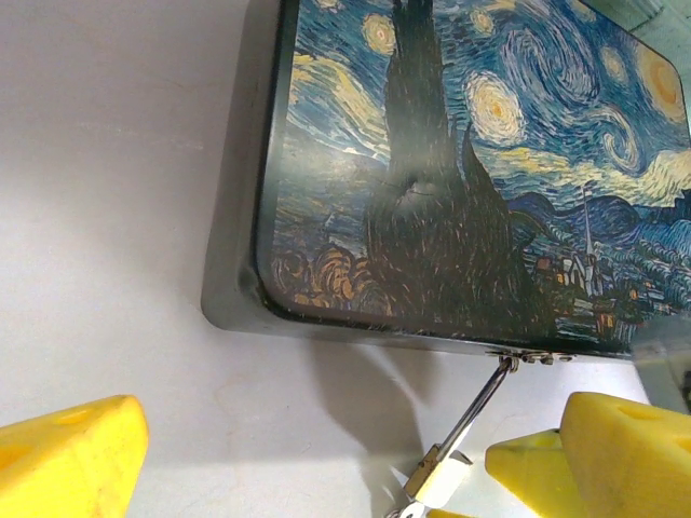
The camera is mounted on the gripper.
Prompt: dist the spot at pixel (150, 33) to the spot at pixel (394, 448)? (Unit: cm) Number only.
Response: 23.4

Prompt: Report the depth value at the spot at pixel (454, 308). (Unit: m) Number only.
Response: 0.138

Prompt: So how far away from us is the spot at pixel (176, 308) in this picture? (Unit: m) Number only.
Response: 0.180

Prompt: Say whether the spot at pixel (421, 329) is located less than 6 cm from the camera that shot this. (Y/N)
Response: N.

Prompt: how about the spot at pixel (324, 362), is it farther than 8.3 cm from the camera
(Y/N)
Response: Y.

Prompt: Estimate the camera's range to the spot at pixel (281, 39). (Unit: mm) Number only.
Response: 127

